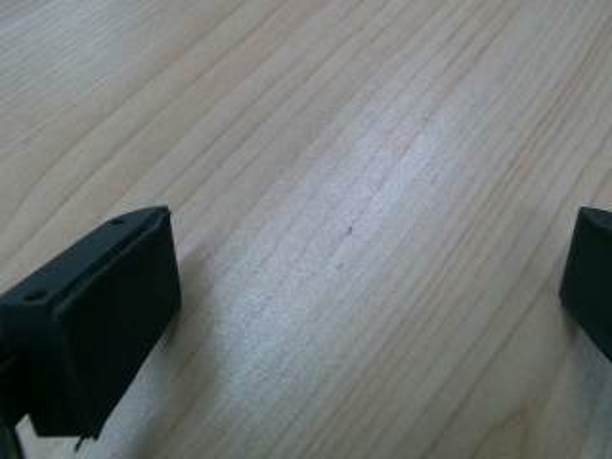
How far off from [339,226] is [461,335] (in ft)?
0.130

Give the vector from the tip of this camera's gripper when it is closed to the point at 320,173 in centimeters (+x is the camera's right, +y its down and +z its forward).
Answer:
(-1.6, -1.7, 0.2)

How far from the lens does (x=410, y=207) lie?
0.351 ft

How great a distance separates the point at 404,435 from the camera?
87 millimetres

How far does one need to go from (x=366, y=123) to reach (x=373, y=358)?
65 millimetres

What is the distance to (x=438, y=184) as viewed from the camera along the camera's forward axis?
0.358 feet

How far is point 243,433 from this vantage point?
89 mm

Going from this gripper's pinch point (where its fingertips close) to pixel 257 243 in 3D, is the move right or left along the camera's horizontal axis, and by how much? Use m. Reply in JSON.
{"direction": "left", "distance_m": 0.032}

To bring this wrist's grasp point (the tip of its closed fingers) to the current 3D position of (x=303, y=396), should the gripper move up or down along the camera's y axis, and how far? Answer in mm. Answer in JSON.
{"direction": "down", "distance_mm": 35}

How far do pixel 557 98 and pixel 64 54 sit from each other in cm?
15.2

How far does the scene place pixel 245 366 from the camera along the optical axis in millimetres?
95

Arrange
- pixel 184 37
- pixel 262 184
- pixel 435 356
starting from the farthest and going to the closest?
pixel 184 37 > pixel 262 184 > pixel 435 356

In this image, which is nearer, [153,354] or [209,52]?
[153,354]

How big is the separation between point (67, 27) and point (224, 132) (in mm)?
68

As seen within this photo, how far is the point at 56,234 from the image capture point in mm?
110

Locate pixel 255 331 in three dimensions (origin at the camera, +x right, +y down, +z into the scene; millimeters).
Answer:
(-11, 24, 98)

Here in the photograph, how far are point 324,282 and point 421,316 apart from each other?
0.025 metres

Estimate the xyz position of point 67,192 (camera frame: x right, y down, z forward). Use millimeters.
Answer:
(-62, -10, 115)

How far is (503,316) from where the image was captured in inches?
3.73

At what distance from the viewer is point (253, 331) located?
98 mm

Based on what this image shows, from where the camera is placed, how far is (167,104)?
12.5cm

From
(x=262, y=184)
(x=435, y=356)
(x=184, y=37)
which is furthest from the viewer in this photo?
(x=184, y=37)

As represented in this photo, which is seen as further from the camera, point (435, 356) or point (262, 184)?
point (262, 184)

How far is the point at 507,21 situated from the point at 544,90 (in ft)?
0.096

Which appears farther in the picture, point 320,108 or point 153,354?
point 320,108

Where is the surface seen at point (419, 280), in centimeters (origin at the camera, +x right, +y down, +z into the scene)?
(2.8, 1.2, 10.0)

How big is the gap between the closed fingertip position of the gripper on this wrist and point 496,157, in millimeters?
40
